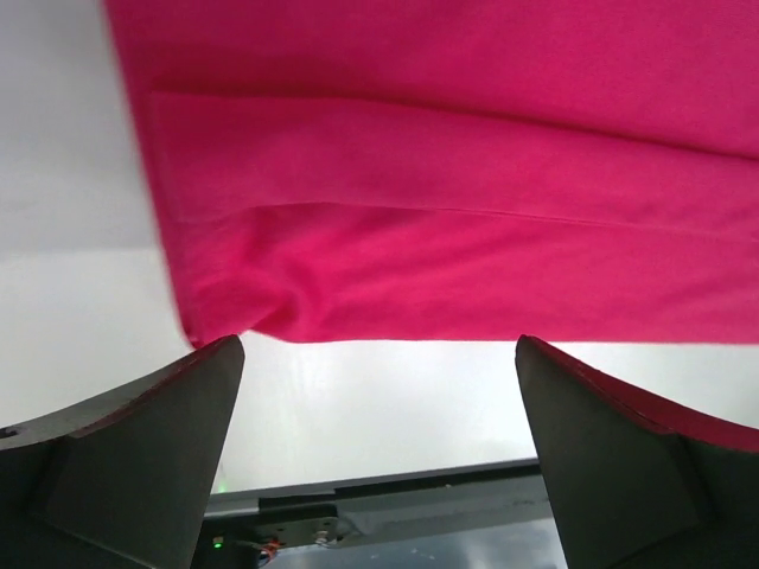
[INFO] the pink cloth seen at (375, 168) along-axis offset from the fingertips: 0.052m
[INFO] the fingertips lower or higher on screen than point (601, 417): higher
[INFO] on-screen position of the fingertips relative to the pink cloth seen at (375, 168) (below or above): below
